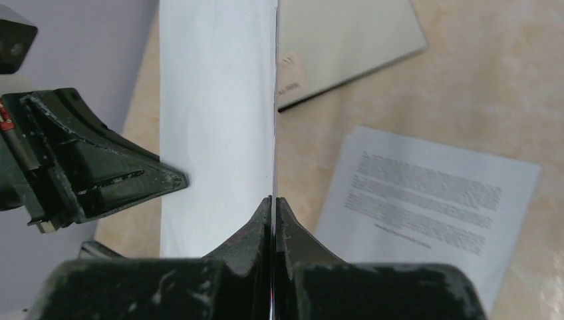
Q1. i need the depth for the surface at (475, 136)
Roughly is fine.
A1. roughly 333 mm

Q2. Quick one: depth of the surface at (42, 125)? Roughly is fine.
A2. roughly 199 mm

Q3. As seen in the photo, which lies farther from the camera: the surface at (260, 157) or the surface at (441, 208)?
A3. the surface at (441, 208)

